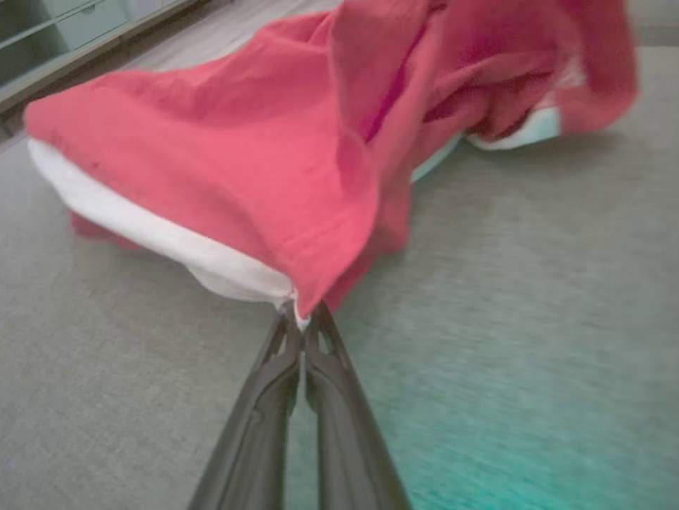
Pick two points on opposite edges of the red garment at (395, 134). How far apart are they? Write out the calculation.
True span ≈ 19.1 cm
Edges: (152, 211), (633, 60)
Span in the image = √((633 - 152)² + (211 - 60)²) = 504 px
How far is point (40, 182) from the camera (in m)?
0.262
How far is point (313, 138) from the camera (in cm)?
14.4
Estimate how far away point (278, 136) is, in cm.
15.4
